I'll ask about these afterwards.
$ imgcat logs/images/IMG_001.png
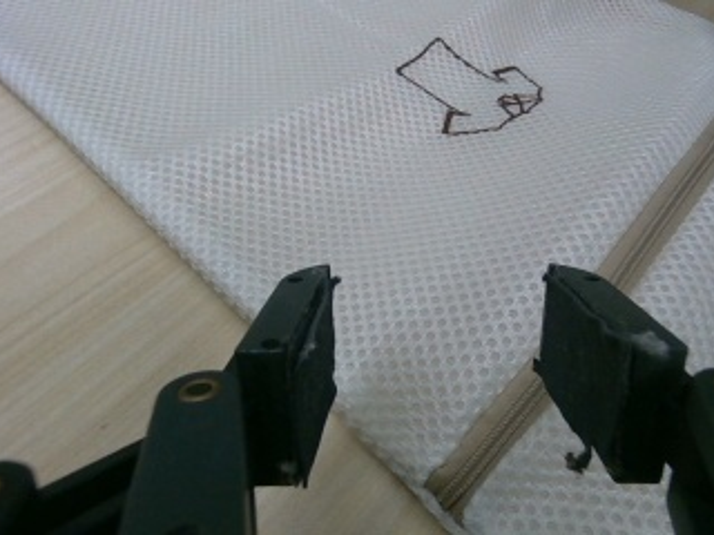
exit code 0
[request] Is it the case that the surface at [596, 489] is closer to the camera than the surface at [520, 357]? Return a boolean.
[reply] true
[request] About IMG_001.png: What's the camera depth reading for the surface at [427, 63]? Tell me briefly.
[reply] It's 23.0 cm away.
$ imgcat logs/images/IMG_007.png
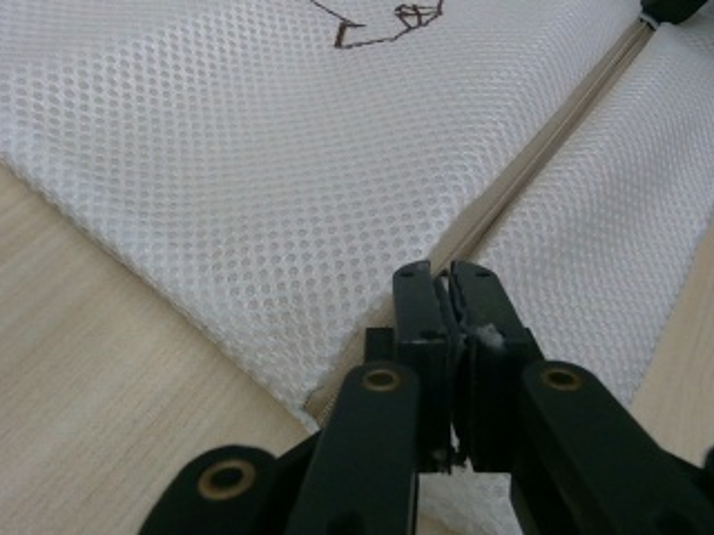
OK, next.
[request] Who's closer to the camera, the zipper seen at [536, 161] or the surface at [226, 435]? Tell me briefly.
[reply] Going with the surface at [226, 435].
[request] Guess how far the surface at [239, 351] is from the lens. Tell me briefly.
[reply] About 13.8 cm.
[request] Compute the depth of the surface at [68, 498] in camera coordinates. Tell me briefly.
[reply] Maybe 12.0 cm.
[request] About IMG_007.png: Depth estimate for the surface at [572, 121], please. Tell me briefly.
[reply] The depth is 20.4 cm.
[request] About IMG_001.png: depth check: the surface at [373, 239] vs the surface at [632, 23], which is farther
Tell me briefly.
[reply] The surface at [632, 23] is further away.
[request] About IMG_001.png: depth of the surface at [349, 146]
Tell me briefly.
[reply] It's about 19.8 cm away.
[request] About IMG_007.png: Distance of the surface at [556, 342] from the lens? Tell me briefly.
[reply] Maybe 15.5 cm.
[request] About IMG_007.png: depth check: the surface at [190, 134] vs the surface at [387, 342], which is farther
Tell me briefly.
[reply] The surface at [190, 134] is more distant.
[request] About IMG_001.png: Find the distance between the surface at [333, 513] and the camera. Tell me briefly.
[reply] Somewhere near 12.7 cm.
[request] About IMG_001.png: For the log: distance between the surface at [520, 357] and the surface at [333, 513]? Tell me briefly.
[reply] It's about 7.2 cm.
